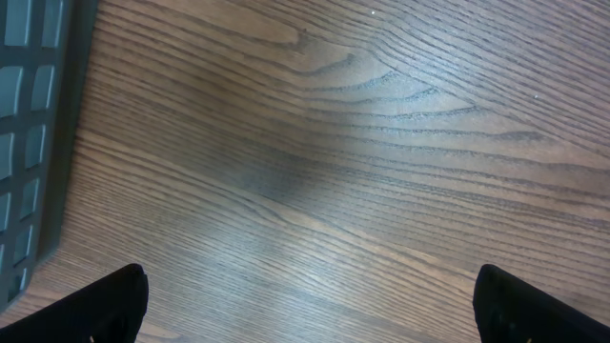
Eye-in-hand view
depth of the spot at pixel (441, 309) I'd say 26.7 cm.
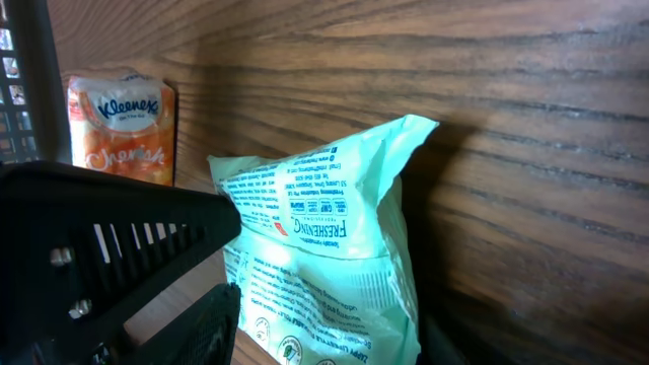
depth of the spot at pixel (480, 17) I'd say 7.5 cm.
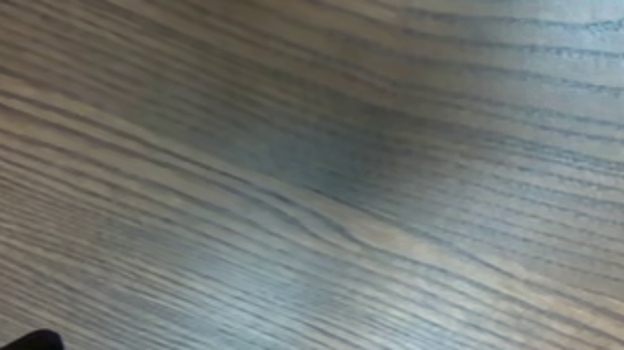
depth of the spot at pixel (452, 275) I'd say 24.8 cm.
